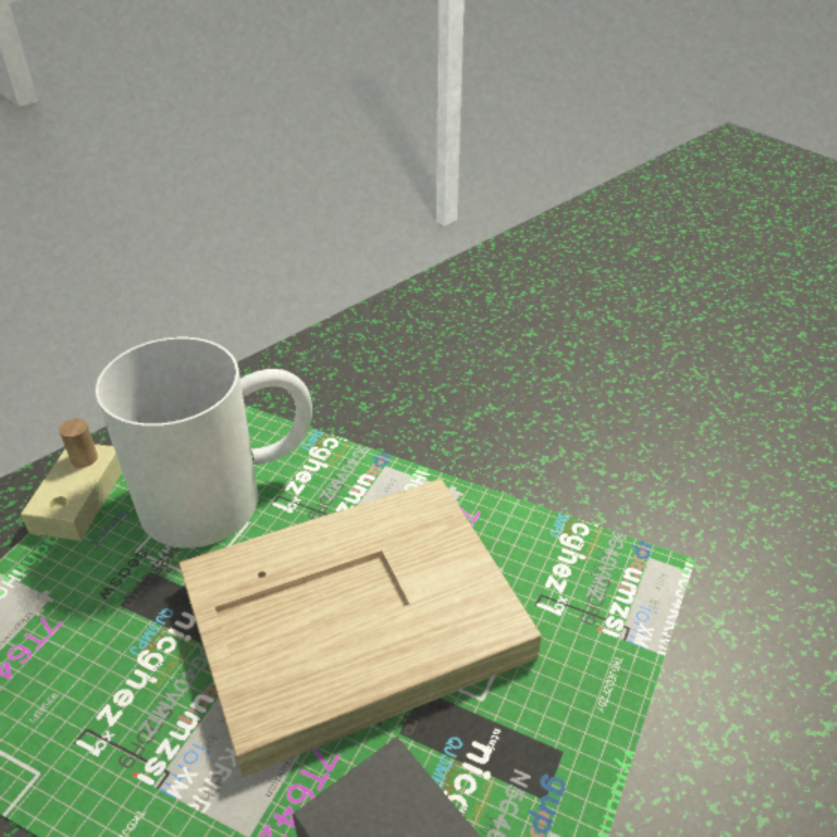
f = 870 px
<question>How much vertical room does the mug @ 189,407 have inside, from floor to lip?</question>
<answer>9.6 cm</answer>
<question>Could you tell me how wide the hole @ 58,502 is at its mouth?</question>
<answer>1.0 cm</answer>
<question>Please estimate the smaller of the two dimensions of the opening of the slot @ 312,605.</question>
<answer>4.0 cm</answer>
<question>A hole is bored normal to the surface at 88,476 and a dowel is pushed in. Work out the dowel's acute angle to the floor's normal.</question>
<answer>1°</answer>
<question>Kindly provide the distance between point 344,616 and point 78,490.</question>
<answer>18.9 cm</answer>
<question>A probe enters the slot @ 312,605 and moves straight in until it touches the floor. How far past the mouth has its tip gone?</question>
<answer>0.4 cm</answer>
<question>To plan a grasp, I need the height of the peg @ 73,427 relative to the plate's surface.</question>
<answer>2.6 cm</answer>
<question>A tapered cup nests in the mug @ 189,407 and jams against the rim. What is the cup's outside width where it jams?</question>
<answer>7.4 cm</answer>
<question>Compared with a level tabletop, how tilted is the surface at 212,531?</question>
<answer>89°</answer>
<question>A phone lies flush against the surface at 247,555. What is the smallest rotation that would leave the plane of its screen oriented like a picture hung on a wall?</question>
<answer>90°</answer>
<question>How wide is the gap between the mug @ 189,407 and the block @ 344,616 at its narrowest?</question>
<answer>2.3 cm</answer>
